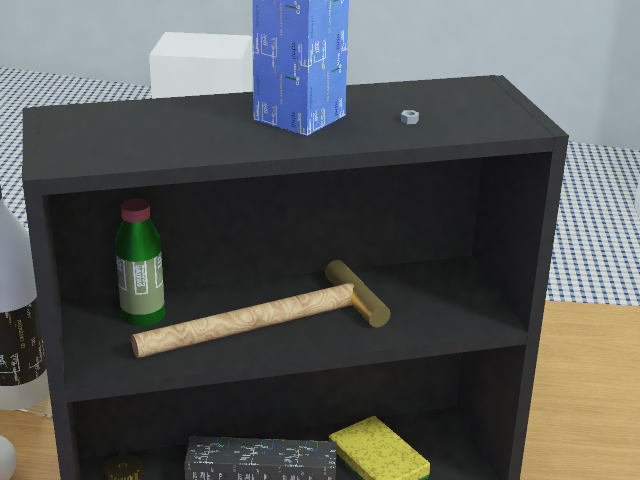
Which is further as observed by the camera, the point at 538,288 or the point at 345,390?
the point at 345,390

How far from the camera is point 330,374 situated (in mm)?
1357

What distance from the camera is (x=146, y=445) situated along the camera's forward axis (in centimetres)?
134.2

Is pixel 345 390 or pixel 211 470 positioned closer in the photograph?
pixel 211 470

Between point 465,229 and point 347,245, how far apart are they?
14.8 centimetres

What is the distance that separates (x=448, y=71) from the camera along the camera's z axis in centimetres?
416.9

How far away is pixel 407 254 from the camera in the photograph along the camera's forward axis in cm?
129.7

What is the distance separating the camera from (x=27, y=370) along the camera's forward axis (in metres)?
1.41

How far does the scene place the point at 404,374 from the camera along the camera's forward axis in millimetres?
1385

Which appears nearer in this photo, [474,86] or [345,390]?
[474,86]

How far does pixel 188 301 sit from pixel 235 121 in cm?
24.2

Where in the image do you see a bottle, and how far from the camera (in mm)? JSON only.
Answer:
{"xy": [139, 265], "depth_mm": 1133}

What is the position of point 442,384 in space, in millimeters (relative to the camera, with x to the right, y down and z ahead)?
(161, 190, 1409)

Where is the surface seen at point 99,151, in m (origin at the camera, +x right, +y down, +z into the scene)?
(-0.208, -0.084, 1.010)

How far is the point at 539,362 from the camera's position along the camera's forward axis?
5.091 ft

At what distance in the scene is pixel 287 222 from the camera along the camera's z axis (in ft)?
4.05

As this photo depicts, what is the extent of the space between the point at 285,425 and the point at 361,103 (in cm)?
46.6

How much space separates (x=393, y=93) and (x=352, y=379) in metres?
0.40

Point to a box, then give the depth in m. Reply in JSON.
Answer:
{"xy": [259, 459], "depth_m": 1.272}
